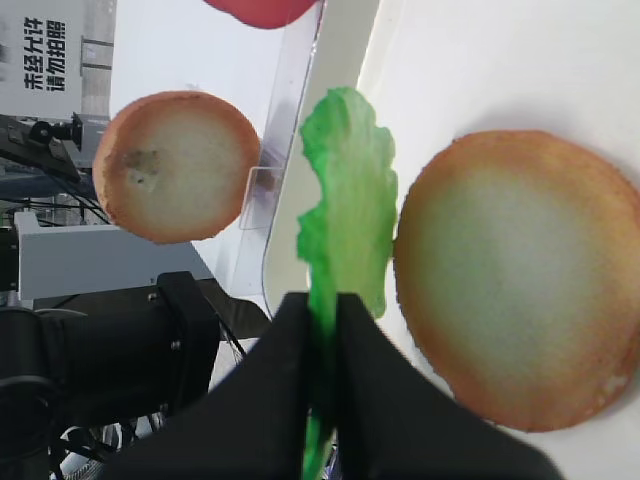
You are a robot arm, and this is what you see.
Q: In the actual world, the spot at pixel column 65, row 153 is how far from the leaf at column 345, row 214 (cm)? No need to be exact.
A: 114 cm
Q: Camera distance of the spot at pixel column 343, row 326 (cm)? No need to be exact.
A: 10 cm
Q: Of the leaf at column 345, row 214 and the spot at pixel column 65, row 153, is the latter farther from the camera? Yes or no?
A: yes
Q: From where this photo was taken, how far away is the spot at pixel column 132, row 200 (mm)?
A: 273 mm
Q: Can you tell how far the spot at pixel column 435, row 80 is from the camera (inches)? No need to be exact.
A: 8 in
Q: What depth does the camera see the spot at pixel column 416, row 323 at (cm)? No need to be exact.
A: 19 cm
